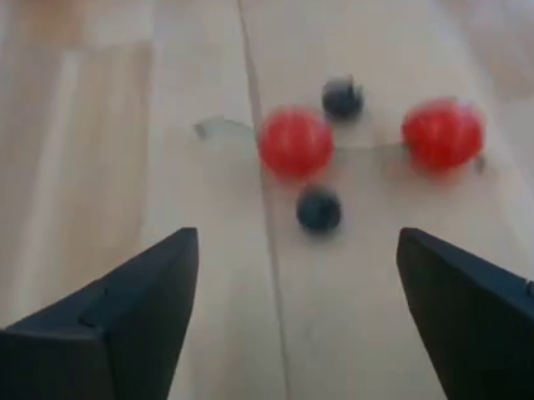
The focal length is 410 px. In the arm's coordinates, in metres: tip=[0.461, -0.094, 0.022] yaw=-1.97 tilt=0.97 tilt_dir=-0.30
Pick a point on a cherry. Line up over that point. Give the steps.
Cherry: at (295, 133)
Going straight down, the gripper lands at: (312, 286)
Gap right in the picture ≈ -0.002 m
Gap up in the picture ≈ 0.045 m
Picture right, in the arm's axes = (cos(yaw), sin(yaw)) = (cos(-1.97), sin(-1.97)) = (-0.389, -0.921)
Picture up, in the arm's axes = (-sin(yaw), cos(yaw)) = (0.921, -0.389)
Move = gap right × picture right + gap up × picture up = -0.002 × (-0.389, -0.921) + 0.045 × (0.921, -0.389) = (0.042, -0.016) m
Target = tip + move = (0.461, -0.094) + (0.042, -0.016) = (0.503, -0.110) m
Length of the move = √(0.042² + (-0.016)²) = 0.045 m
Lined up already (within 0.02 m)? 0.045 ≥ 0.02, so no
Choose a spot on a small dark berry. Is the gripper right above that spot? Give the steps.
Small dark berry: at (320, 207)
Going straight down, the gripper lands at: (312, 286)
Gap right in the picture ≈ 0.004 m
Gap up in the picture ≈ 0.026 m
Picture right, in the arm's axes = (cos(yaw), sin(yaw)) = (cos(-1.97), sin(-1.97)) = (-0.389, -0.921)
Picture up, in the arm's axes = (-sin(yaw), cos(yaw)) = (0.921, -0.389)
Move = gap right × picture right + gap up × picture up = 0.004 × (-0.389, -0.921) + 0.026 × (0.921, -0.389) = (0.022, -0.014) m
Target = tip + move = (0.461, -0.094) + (0.022, -0.014) = (0.483, -0.108) m
Length of the move = √(0.022² + (-0.014)²) = 0.026 m
Lined up (within 0.02 m)? 0.026 ≥ 0.02, so no
